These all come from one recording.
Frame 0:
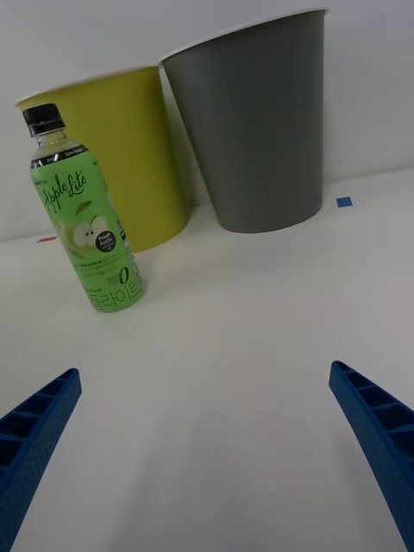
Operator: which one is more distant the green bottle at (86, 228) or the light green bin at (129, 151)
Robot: light green bin
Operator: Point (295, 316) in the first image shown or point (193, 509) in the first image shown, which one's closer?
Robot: point (193, 509) in the first image shown
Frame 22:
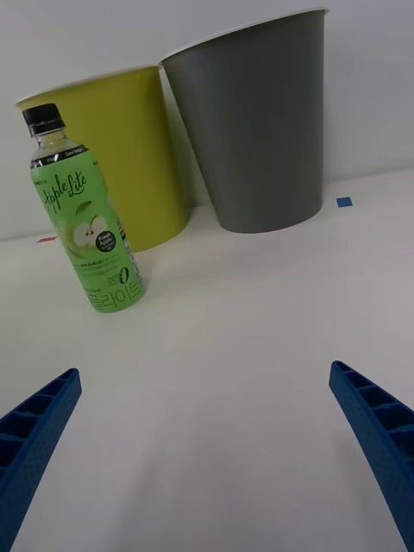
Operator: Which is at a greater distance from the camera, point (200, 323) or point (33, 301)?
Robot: point (33, 301)
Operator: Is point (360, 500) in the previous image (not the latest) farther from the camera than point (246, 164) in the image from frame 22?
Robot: no
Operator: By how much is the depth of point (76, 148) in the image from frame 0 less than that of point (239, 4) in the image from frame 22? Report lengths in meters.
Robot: 0.160
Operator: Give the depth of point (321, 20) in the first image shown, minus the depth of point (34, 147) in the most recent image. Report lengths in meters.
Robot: -0.270
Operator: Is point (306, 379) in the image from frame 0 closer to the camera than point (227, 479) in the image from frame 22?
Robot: no
